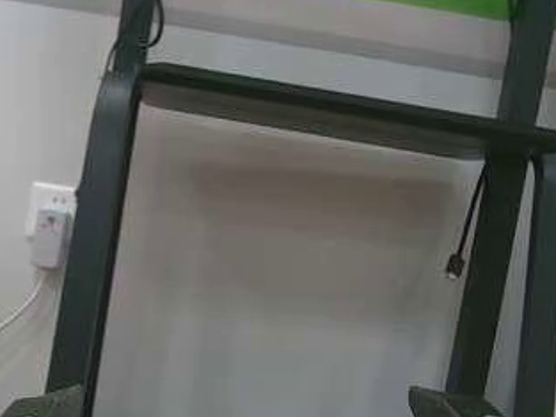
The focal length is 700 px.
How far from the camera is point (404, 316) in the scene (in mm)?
1066

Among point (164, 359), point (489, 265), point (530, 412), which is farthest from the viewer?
point (164, 359)

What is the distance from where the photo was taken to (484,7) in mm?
1059

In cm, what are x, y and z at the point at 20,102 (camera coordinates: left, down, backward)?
(37.5, -15.6, -99.0)

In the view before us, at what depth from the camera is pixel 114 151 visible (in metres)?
0.747

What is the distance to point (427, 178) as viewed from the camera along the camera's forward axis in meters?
1.060

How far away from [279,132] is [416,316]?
34.8 cm

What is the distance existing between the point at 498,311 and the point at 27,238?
2.202 feet

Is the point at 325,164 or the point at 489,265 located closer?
the point at 489,265

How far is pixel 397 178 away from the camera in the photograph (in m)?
1.055

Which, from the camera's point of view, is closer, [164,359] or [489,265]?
[489,265]

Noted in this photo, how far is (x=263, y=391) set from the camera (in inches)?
41.23

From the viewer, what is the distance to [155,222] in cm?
101.8

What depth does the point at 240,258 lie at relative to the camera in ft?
3.393

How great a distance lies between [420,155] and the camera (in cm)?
105.5

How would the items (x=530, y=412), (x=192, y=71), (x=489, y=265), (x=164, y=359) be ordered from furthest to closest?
(x=164, y=359) → (x=489, y=265) → (x=530, y=412) → (x=192, y=71)

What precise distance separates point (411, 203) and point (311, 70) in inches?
9.71

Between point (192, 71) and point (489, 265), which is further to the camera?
point (489, 265)

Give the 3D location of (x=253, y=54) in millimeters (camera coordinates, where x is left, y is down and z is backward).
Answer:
(38, -225, -1025)

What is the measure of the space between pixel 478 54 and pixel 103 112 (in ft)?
1.923

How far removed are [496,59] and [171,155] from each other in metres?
0.499

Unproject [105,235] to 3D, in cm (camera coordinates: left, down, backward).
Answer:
(18.6, 2.9, -73.5)

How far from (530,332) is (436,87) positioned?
411mm
